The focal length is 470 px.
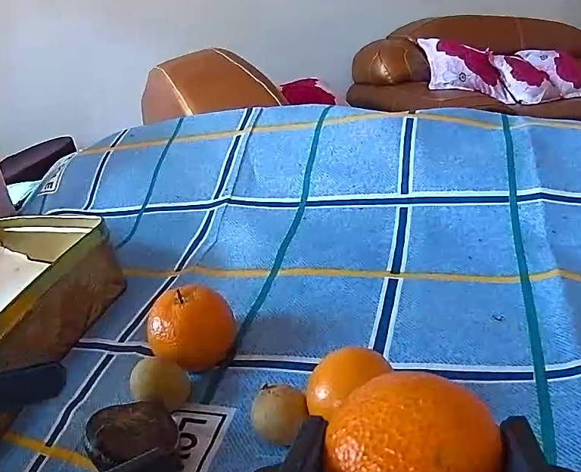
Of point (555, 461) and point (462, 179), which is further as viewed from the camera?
point (462, 179)

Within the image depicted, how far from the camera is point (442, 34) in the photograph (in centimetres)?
246.4

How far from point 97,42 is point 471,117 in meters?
2.358

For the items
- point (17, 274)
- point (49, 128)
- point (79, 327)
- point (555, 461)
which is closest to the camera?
point (555, 461)

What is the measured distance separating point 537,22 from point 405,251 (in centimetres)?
315.9

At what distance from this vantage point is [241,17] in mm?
2349

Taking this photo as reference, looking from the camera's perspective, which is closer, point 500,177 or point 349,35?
point 500,177

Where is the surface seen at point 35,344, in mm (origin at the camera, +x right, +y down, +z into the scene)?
(-156, 55, 242)

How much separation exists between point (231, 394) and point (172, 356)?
3.4 cm

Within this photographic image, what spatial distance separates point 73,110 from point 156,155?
2.191m

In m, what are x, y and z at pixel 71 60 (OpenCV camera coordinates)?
(-1.199, -0.936, 2.144)

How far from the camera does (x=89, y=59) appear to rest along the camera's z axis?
2.175 metres

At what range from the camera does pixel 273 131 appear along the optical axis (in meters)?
0.402

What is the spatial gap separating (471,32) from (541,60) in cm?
45.5

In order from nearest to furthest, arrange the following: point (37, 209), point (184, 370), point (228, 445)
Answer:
1. point (228, 445)
2. point (184, 370)
3. point (37, 209)

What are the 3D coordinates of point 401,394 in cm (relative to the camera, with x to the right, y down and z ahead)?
(2.4, 3.5, 9.6)

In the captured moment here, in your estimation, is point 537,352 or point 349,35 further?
point 349,35

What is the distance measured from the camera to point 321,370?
0.175 metres

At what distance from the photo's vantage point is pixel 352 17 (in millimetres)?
2522

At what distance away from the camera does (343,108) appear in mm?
391

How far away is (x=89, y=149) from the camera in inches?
18.94

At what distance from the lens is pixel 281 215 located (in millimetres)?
348

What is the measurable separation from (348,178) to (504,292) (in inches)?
6.04
